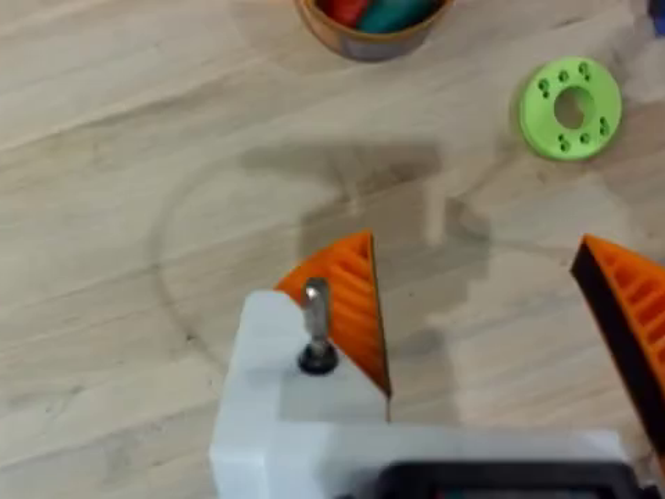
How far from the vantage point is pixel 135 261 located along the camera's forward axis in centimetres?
46.2

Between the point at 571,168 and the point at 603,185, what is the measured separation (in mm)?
36

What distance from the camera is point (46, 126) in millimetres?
432

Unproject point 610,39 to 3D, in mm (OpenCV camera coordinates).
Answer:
(249, -188, 444)

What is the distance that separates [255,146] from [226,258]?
0.105 meters

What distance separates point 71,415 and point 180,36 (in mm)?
361

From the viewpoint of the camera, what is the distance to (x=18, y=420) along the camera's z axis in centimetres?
48.7

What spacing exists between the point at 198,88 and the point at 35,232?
19.0 cm

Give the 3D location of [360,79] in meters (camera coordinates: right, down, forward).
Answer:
(0.025, -0.148, 0.441)

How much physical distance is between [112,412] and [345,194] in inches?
12.00

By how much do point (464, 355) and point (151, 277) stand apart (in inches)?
12.12

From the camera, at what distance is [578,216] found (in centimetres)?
47.3

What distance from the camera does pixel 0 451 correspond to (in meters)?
0.492

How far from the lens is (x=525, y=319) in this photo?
491mm

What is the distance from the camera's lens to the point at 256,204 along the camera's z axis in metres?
0.458

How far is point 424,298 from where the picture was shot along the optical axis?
1.589ft

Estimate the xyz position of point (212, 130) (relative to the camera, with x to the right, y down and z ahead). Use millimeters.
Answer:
(-103, -102, 442)

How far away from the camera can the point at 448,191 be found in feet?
1.525
